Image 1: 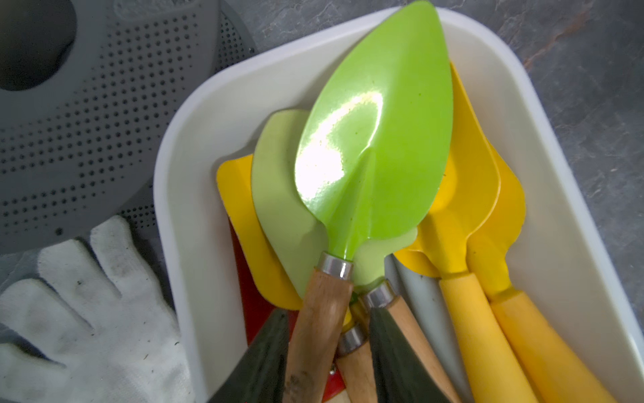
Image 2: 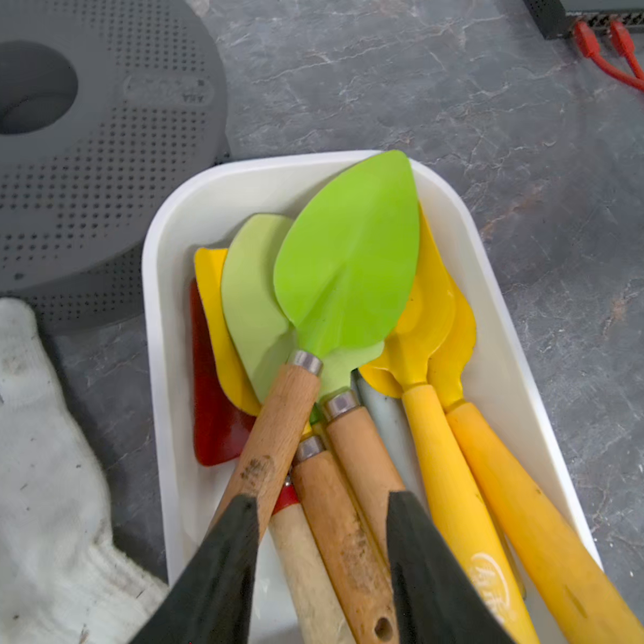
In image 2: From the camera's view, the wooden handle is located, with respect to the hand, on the right.
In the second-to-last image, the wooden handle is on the right.
